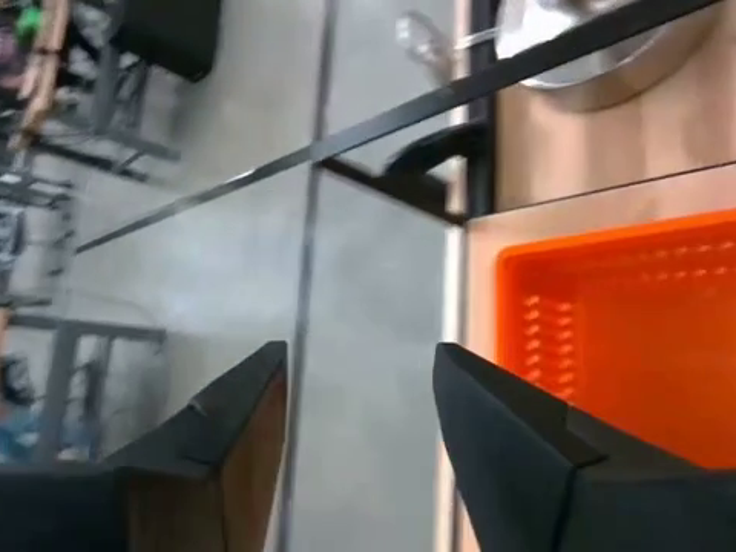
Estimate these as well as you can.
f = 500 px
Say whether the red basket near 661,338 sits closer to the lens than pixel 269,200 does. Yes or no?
yes
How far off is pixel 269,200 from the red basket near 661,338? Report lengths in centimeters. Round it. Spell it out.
two hundred centimetres
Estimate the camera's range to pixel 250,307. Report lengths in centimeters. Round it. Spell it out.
two hundred eight centimetres
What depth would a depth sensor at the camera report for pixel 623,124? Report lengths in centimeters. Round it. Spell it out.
thirty centimetres
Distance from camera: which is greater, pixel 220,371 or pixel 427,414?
pixel 220,371
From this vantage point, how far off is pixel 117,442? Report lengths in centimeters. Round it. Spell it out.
two hundred eighty-three centimetres
